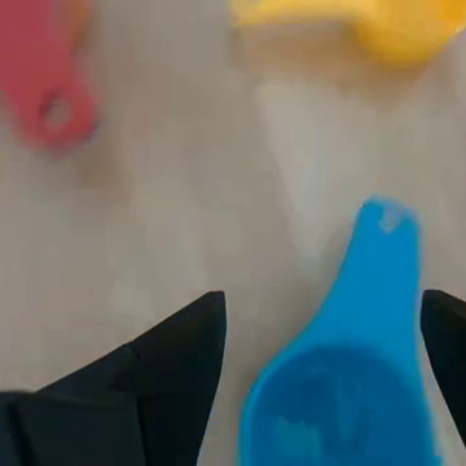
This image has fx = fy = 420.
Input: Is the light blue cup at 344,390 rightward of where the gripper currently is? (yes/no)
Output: Yes
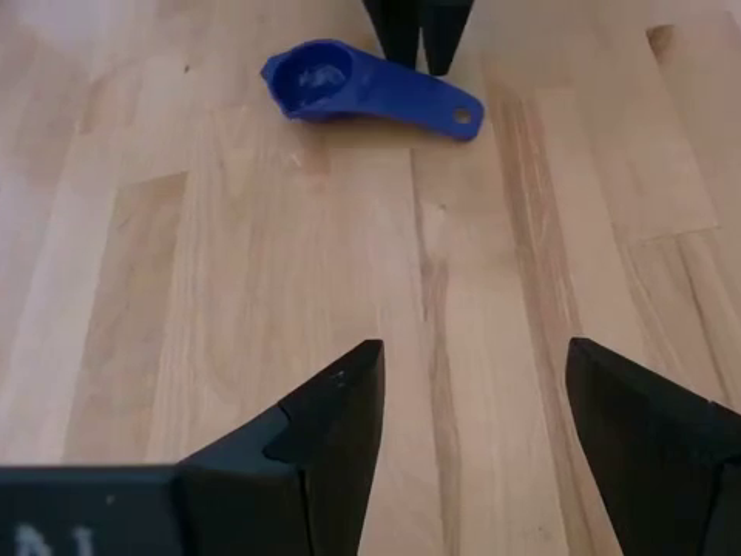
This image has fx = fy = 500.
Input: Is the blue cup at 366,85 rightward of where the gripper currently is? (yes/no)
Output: No
